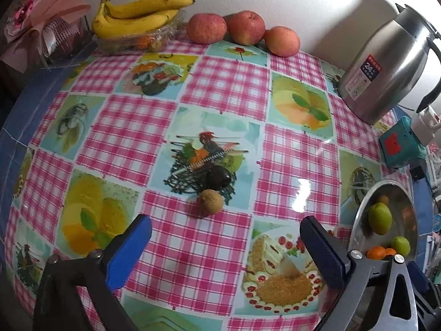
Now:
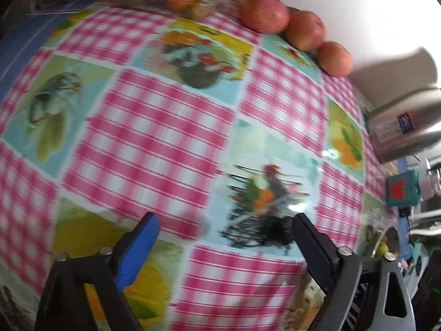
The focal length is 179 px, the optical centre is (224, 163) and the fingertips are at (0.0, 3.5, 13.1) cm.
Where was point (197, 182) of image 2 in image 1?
[150, 149]
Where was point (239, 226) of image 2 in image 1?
[178, 176]
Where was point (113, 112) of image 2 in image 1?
[105, 120]
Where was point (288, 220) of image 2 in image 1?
[214, 170]
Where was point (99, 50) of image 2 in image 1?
[96, 87]
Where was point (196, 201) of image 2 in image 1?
[149, 161]
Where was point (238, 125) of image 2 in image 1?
[178, 111]
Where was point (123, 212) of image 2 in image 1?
[106, 172]
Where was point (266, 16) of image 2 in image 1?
[203, 29]
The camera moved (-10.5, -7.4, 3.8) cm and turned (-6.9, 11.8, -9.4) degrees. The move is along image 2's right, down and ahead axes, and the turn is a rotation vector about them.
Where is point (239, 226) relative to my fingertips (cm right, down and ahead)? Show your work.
In image 1: (178, 176)
Lens distortion: small
Without the rotation = (178, 176) rotated by (6.9, -11.8, 9.4) degrees = (136, 143)
Disparity in x = 136 - 239 = -103 px
Pixels from centre = 136 - 224 = -88 px
Depth = (focal length * move right - pixels from centre * move ahead) / disparity = (179 * (-10.5) - (-88) * 3.8) / (-103) = (-1879.5 - (-334.4)) / (-103) = -1545.1 / (-103) = 15.0 cm
Right of the camera ~ 1.3 cm
Down from the camera ~ 5.6 cm
Offset = (right, down, depth) - fingertips = (1.3, 5.6, 15.0) - (0.0, 3.5, 13.1) = (1.3, 2.1, 1.9) cm
Is that point where the fingertips would close? no
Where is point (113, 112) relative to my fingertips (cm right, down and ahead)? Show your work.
In image 1: (105, 120)
Lens distortion: too large to triangulate
Depth by eye ~ 12.8 cm
Right of the camera ~ -9.5 cm
Down from the camera ~ -4.4 cm
Offset = (right, down, depth) - fingertips = (-9.5, -4.4, 12.8) - (0.0, 3.5, 13.1) = (-9.5, -7.9, -0.3) cm
Is that point where the fingertips would close? no
